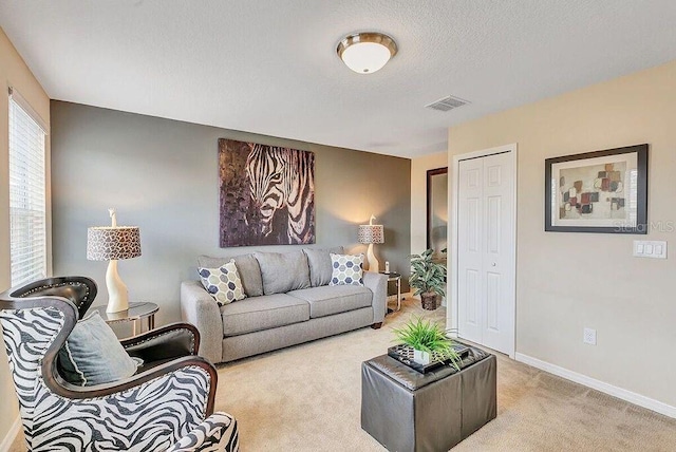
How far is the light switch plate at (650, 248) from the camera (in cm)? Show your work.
Opposite edges: (632, 249), (667, 249)
True size ~ 24.1 cm
Size in pixels = 667 - 632 = 35 px
Focal length ~ 320 px
Depth = focal length * true size / size in pixels = 320 * 24.1 / 35 = 220.3 cm
